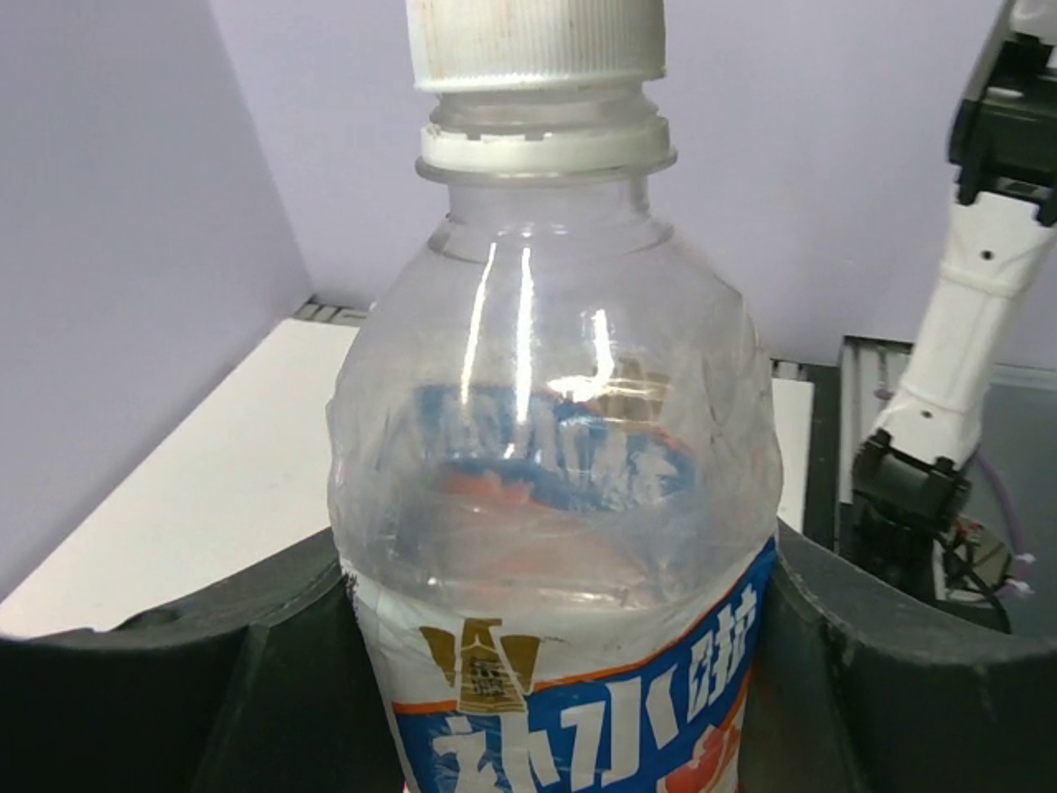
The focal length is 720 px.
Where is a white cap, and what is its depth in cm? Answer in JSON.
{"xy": [489, 45], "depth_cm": 7.2}
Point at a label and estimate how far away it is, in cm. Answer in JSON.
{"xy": [524, 719], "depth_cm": 8.5}
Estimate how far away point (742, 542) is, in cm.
8.8
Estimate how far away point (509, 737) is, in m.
0.087
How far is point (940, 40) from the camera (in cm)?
63.2
